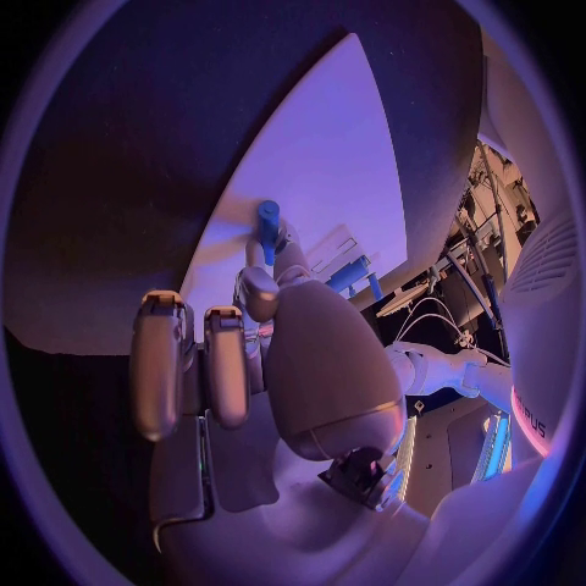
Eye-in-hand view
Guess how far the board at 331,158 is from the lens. It's 9.4 cm away.
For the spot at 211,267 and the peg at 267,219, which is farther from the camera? The spot at 211,267 is deeper.
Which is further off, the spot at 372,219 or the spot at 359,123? The spot at 372,219 is deeper.
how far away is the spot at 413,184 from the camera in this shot Somewhere near 13.5 cm.
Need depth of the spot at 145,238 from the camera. It's roughly 9.4 cm from the lens.
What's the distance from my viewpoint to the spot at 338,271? Roughly 20.3 cm.
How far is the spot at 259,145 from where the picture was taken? Somewhere near 7.5 cm.
